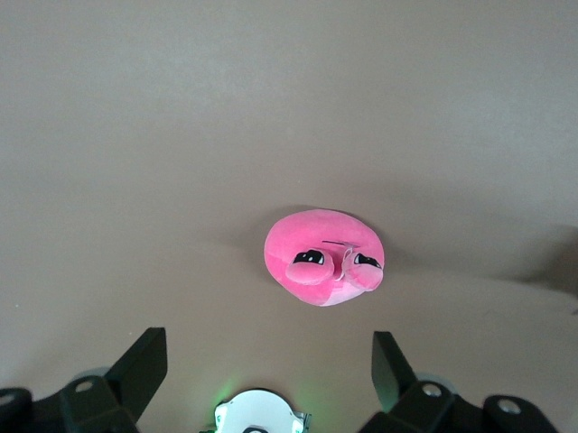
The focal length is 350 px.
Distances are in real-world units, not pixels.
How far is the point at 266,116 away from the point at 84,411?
0.528 m

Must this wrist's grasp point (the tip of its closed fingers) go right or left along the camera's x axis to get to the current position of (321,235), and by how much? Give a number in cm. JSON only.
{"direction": "right", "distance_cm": 5.2}

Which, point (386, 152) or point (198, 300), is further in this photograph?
point (198, 300)

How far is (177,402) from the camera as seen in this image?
2.411 ft

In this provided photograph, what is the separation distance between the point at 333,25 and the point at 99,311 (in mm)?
671

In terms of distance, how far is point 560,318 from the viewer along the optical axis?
627 mm

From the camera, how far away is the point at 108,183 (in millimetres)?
618

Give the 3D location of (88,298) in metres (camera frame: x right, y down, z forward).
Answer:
(-0.397, 0.153, 0.681)

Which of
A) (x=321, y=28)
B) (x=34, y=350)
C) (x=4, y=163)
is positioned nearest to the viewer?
(x=321, y=28)

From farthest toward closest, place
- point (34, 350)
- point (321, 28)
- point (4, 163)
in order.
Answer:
point (34, 350) > point (4, 163) > point (321, 28)

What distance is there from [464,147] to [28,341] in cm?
91.7

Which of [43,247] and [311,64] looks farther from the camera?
[43,247]

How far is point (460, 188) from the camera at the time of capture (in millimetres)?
581

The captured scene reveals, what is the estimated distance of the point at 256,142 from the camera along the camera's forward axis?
0.583m

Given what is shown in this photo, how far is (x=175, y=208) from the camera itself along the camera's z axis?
621mm

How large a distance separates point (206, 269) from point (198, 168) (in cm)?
18.7

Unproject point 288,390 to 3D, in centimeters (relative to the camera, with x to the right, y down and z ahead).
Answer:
(-0.6, 34.5, 70.6)

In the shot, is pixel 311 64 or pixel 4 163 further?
pixel 4 163

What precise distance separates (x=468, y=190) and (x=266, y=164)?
33.9 cm

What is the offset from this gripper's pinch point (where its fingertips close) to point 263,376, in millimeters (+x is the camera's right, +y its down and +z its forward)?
(-47, 253, 538)

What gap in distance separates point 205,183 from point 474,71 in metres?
0.467

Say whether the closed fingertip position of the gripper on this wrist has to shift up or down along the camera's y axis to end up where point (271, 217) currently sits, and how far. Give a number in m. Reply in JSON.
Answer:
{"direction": "up", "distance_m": 0.067}

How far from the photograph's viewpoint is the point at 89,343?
0.709 m

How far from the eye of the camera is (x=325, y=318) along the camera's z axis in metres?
0.659

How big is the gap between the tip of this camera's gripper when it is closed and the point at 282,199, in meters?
0.452

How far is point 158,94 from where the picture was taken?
22.54 inches

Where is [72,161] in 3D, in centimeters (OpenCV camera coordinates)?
(-38.6, -10.3, 61.2)
